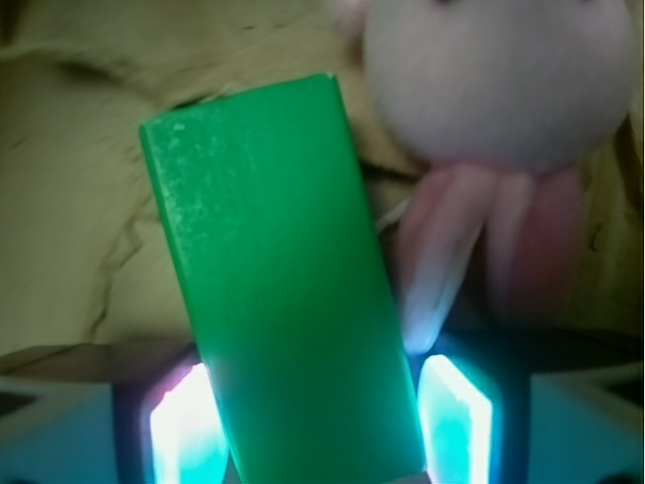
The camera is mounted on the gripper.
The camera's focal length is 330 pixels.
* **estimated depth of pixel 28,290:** 0.084 metres.
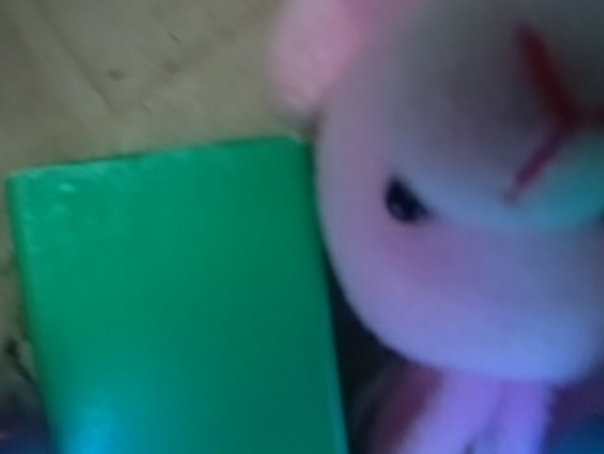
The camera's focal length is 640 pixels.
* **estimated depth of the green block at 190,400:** 0.072 metres.
